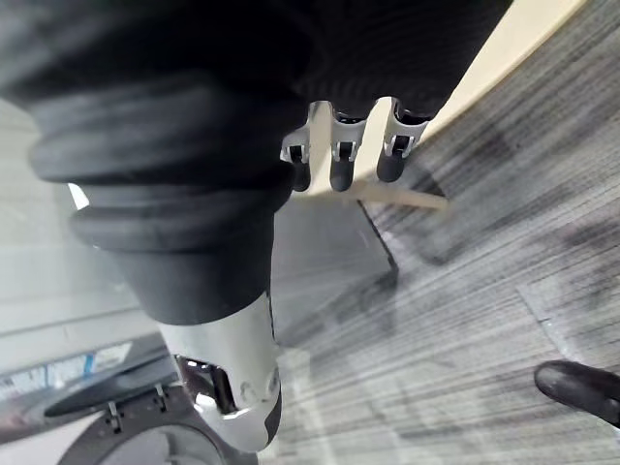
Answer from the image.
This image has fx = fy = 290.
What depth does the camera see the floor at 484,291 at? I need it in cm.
Approximately 54.6 cm.
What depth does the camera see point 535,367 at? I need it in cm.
Approximately 50.7 cm.
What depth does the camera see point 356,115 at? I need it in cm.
Approximately 13.0 cm.
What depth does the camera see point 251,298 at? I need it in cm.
Approximately 7.0 cm.
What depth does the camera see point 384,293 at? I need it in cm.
Approximately 68.5 cm.
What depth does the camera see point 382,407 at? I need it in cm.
Approximately 71.9 cm.
